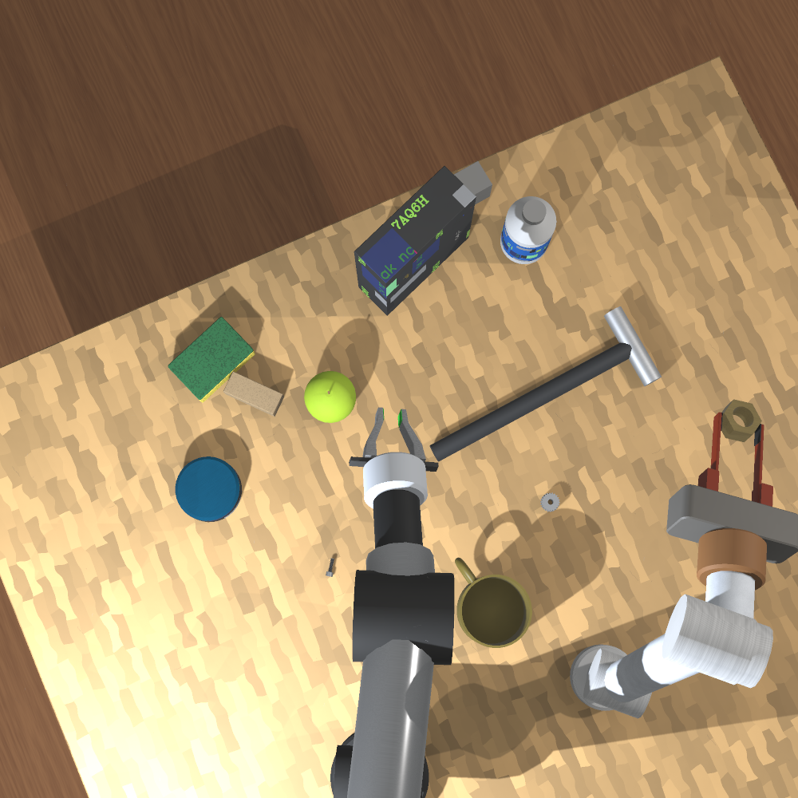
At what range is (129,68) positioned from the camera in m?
2.74

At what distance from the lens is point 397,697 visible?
1.34 m

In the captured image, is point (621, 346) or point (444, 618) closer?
point (444, 618)

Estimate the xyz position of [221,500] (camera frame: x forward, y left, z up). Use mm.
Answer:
(1737, 233, -134)

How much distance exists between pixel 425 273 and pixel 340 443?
0.26m

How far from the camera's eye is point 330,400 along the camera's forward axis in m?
1.73

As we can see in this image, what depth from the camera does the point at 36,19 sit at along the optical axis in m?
2.75

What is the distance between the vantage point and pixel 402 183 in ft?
8.85

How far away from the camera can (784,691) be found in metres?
1.73

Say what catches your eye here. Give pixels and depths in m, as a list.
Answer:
- gear [546, 503]: 1.757 m
- can [208, 489]: 1.739 m

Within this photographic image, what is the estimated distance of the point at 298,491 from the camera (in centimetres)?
177.4

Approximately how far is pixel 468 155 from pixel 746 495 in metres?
1.17

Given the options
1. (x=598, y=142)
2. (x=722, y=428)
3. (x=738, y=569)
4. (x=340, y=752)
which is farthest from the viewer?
(x=598, y=142)

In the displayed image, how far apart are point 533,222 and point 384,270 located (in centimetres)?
20.9

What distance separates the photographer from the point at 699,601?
4.008 feet

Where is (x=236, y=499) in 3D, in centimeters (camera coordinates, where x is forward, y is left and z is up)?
(174.0, 21.3, -13.2)

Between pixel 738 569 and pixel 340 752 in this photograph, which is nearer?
pixel 738 569

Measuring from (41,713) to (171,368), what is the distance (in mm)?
1075
